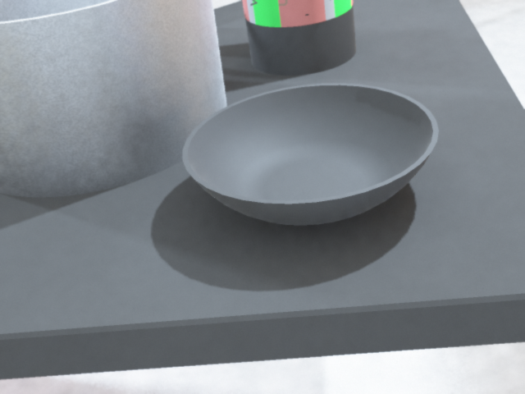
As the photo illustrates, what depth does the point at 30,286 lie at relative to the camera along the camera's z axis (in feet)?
1.34

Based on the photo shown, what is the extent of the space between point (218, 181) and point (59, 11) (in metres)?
0.26

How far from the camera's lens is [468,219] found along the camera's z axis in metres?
0.41

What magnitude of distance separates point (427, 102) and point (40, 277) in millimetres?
286

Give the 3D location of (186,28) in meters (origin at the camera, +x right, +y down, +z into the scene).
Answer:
(-0.047, -0.105, 0.480)

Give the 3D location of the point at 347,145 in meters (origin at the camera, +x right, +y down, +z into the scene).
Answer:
(0.053, -0.032, 0.479)

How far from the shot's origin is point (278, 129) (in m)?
0.49

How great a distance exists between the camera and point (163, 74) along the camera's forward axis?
1.553 feet

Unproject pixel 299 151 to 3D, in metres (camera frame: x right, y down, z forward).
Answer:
(0.024, -0.029, 0.485)

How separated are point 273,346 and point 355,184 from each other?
0.391ft

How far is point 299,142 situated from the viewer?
0.49 metres

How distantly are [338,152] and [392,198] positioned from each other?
0.193 ft

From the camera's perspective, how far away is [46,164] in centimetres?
47.5

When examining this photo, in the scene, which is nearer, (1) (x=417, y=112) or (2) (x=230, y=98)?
(1) (x=417, y=112)

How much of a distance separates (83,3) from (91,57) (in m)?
0.19

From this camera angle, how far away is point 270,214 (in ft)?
1.27

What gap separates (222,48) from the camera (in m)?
0.68

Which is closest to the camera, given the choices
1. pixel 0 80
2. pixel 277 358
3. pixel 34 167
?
pixel 277 358

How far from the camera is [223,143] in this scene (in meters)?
0.47

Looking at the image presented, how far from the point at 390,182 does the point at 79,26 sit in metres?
0.20

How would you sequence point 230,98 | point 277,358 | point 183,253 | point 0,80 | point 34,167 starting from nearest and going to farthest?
1. point 277,358
2. point 183,253
3. point 0,80
4. point 34,167
5. point 230,98

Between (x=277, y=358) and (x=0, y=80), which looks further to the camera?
(x=0, y=80)
